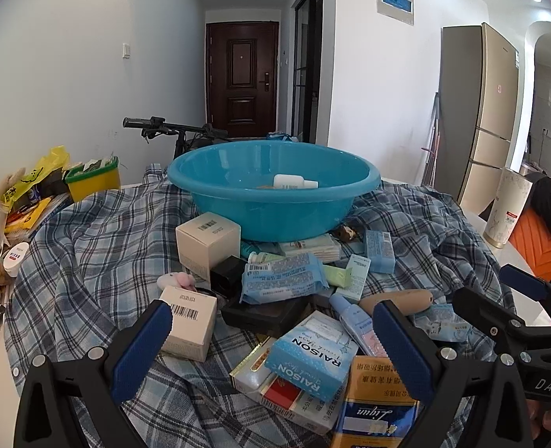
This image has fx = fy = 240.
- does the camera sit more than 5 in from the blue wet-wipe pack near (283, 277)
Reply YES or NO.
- YES
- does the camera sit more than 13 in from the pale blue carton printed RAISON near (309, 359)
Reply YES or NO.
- NO
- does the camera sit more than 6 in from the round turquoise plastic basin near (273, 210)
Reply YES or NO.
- YES
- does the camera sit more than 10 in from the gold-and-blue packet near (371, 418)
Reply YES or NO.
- NO
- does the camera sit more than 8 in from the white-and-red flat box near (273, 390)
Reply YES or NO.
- NO
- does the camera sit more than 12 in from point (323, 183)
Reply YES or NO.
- YES
